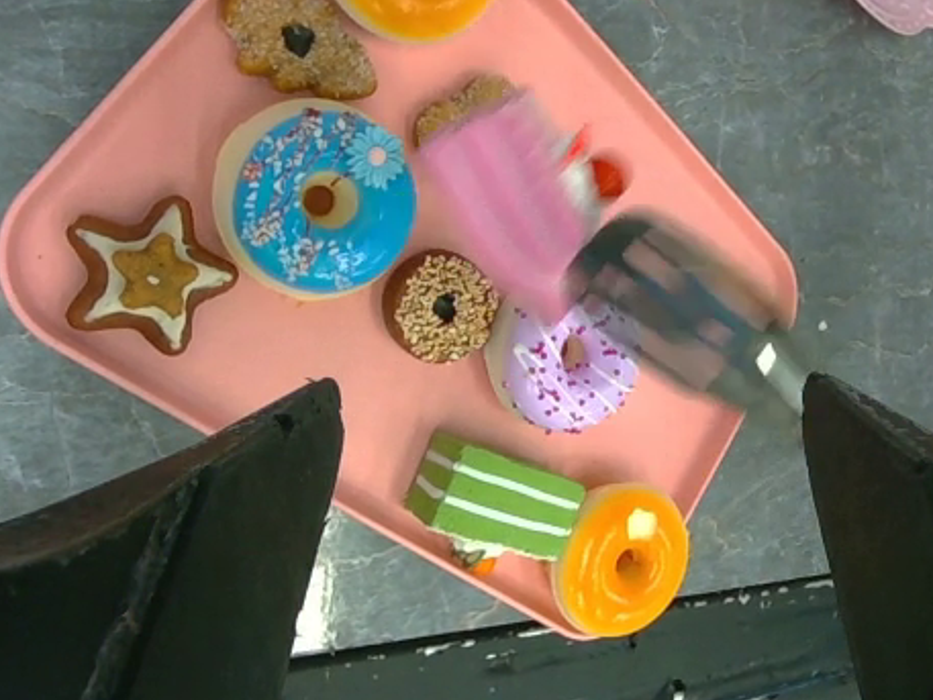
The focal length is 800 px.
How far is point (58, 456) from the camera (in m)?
0.260
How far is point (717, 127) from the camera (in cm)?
40.9
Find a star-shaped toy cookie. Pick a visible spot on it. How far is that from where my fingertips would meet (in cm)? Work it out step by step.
Where the fingertips would meet: pixel (568, 402), depth ~ 14.9 cm
Star-shaped toy cookie: pixel (152, 272), depth ~ 25.3 cm
Forward = object depth - fingertip depth = 25.3 - 14.9 = 10.4 cm
Right of the fingertips ~ -13.4 cm
Down from the fingertips ~ -2.7 cm
Distance = sqrt(forward**2 + right**2 + down**2) = sqrt(10.4**2 + (-13.4)**2 + (-2.7)**2) = 17.2 cm
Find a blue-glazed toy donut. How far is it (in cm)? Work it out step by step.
Position in the image: (315, 196)
Edge pixels: (219, 229), (407, 166)
Apparent span = sqrt((407 - 219)**2 + (229 - 166)**2) = 198 px
True span ~ 6.5 cm
Depth = focal length * true span / apparent span = 800 * 6.5 / 198 = 26.3 cm
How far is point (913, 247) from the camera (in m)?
0.509
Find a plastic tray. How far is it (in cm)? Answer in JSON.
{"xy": [148, 145], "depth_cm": 26.4}
